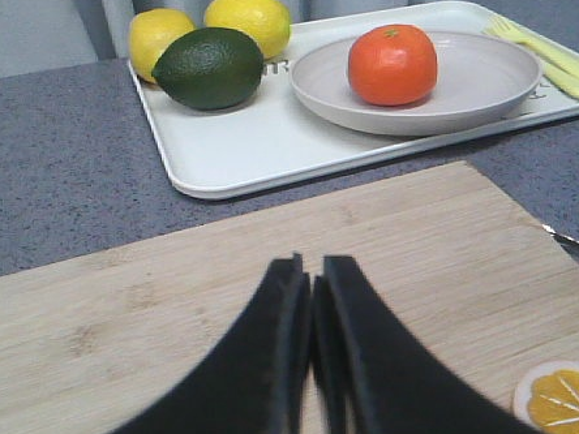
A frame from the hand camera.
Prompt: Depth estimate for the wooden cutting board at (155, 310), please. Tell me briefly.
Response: About 32.0 cm.

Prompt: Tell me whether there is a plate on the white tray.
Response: Yes, there is.

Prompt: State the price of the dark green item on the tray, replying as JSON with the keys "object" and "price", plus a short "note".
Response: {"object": "dark green item on the tray", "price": null, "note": "The photo doesn't show its price, so I can't tell."}

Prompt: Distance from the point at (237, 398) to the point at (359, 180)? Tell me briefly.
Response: Best guess: 36.1 cm.

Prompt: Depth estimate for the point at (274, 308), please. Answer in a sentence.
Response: The camera is 9.3 cm from the point at (274, 308).

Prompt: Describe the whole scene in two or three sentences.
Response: A light wooden board lies on a dark speckled countertop, with part of a round yellow-orange and white item at its lower right corner. Behind it, a white tray holds two yellow fruit-like items, a dark green one, and a pale plate with a round red-orange item on it. Dark, blurry gripper fingers reach in from the bottom of the view.

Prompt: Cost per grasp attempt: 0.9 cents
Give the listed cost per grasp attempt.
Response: 0.9 cents

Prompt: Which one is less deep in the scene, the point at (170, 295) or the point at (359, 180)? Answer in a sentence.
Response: The point at (170, 295) is closest.

